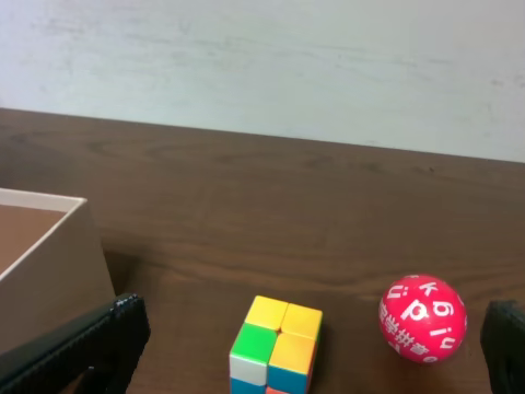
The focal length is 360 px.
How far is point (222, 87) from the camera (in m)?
0.575
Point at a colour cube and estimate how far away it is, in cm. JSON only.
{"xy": [272, 354], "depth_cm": 21.2}
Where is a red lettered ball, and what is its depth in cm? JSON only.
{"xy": [423, 319], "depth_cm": 24.1}
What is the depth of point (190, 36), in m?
0.537
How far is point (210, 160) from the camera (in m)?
0.518
